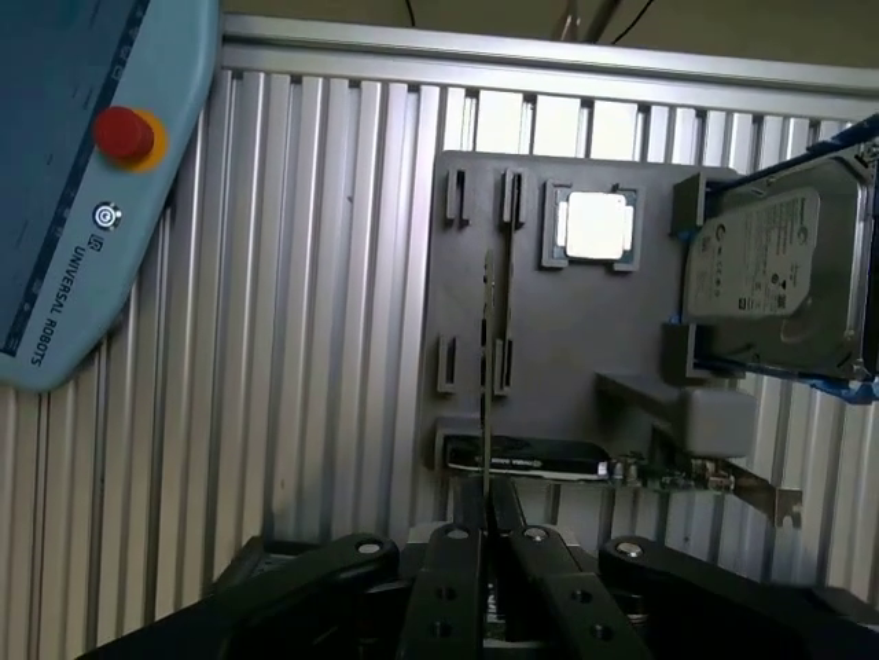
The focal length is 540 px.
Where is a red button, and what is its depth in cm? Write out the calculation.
Location: (124, 134)
Edge pixels: (123, 107), (123, 160)
Size in pixels = 160 - 107 = 53 px
Actual size ≈ 2.9 cm
Depth = focal length × actual size / size in pixels = 540 × 2.9 / 53 = 29.5 cm
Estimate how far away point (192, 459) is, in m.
0.373
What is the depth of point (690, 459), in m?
0.323
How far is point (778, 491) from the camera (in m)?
0.251
